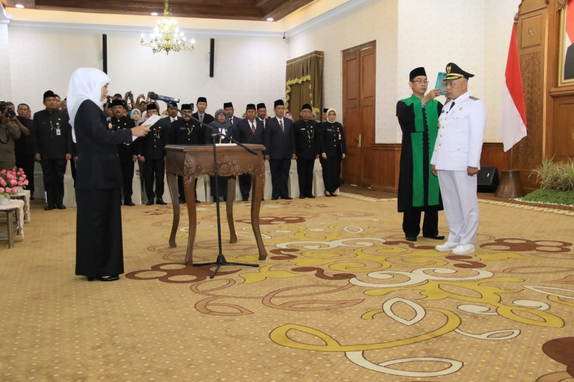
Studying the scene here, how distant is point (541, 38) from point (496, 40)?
4.01 ft

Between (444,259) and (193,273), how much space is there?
192 centimetres

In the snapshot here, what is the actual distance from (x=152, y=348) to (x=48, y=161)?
251 inches

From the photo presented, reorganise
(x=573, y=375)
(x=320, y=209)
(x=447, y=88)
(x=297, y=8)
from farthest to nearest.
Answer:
1. (x=297, y=8)
2. (x=320, y=209)
3. (x=447, y=88)
4. (x=573, y=375)

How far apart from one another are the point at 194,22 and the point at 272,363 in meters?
12.7

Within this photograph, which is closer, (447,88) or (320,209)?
(447,88)

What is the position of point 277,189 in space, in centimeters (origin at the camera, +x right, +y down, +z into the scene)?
(-16, -2, 927)

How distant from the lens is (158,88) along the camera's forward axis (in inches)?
533

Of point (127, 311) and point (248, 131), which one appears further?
point (248, 131)

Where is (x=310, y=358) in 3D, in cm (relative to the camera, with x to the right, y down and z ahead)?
(10, 71, 234)

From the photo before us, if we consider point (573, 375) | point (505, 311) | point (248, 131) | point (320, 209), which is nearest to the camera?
point (573, 375)

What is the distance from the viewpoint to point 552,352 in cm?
235

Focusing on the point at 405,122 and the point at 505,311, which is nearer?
the point at 505,311

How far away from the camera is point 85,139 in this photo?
12.1 feet

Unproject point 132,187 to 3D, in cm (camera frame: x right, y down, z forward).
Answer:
(-242, -5, 860)

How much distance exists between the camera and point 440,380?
210cm

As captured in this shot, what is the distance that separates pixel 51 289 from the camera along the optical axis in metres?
3.58

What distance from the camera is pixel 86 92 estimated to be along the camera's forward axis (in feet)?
12.0

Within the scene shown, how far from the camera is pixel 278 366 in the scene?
227 centimetres

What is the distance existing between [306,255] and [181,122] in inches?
192

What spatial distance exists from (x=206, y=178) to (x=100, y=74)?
17.5ft

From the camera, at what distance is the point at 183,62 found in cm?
1377

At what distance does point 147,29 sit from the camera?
1338cm
